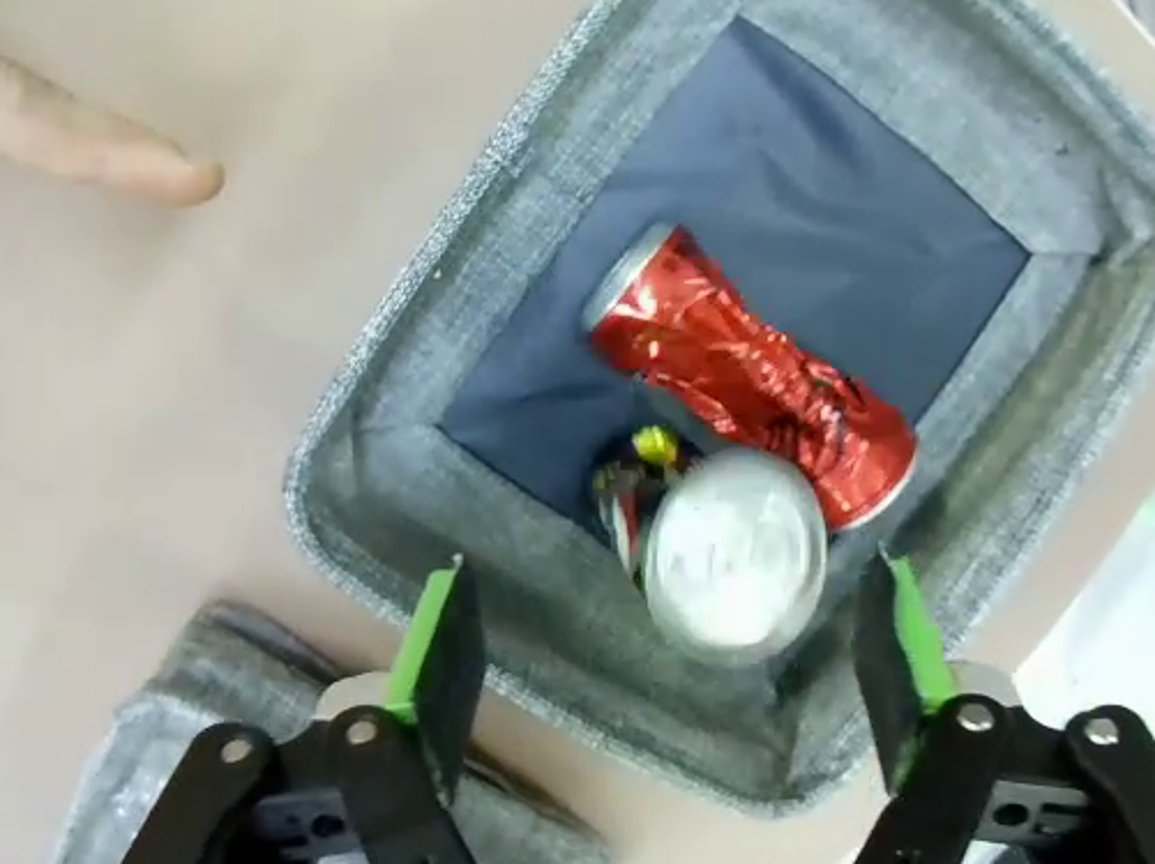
- Tell me if the dark can at 715,544 is wider than 3 centimeters. (yes/no)
= yes
- What's the depth to the dark can at 715,544 (centimeters)? A rough figure will do. Leave out the unit.
= 22
- How far into the scene is the red can at 750,379, counting from the camera (centimeters)? A rough figure will do. Leave out the unit.
= 30
